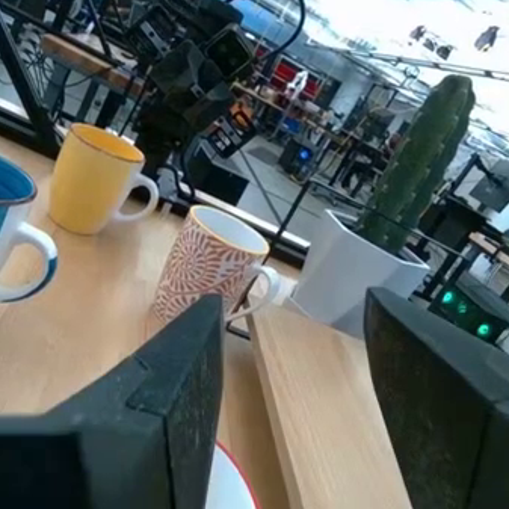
How must the cactus at (411, 178) translate in the camera frame (left/right, up/down, forward/back) to arrive where the red-patterned mug at (219, 249) is? -> Left: 21.6 cm, down: 7.9 cm, back: 14.3 cm.
Does the cactus measure less than 4 cm in width? -> Nope.
